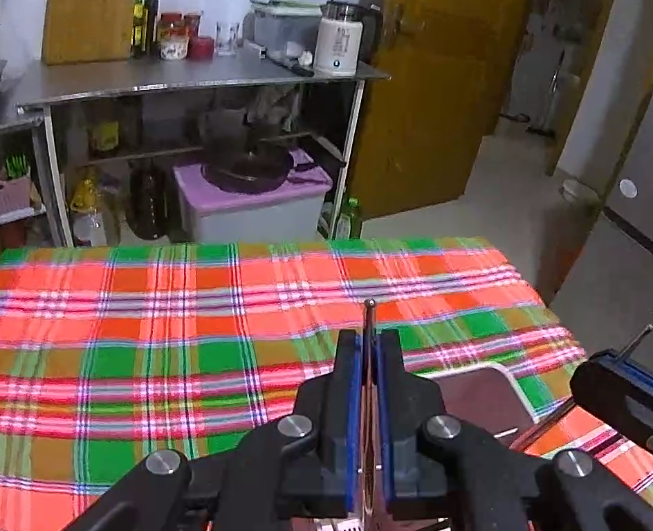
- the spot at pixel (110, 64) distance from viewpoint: 1147 millimetres
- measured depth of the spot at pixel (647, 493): 308 millimetres
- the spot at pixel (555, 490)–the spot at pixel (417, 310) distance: 460 millimetres
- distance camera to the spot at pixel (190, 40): 1283 millimetres
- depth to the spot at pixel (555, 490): 61 millimetres
